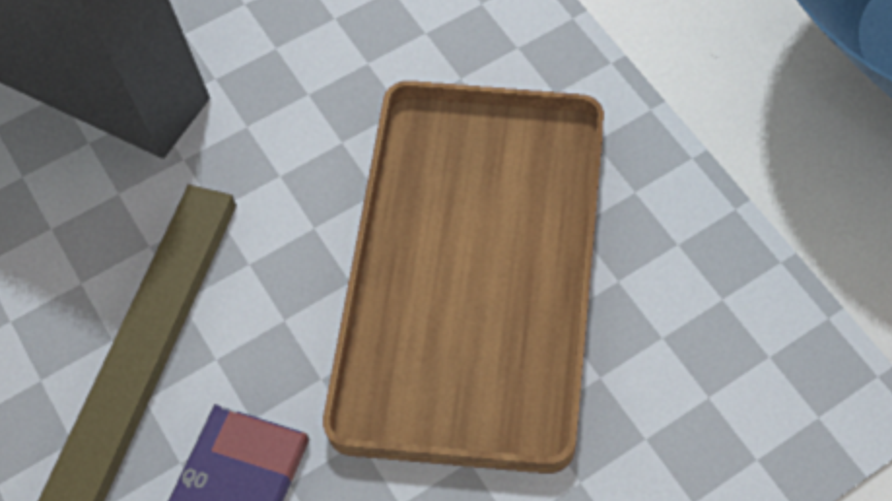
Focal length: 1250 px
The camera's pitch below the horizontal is 62 degrees.
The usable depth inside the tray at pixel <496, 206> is 0.8 centimetres.
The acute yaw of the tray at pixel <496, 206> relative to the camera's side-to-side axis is 82 degrees.
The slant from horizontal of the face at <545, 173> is 0 degrees.
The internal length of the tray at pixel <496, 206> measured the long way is 12.5 centimetres.
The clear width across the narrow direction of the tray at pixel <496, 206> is 7.0 centimetres.
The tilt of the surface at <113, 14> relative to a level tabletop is 90 degrees.
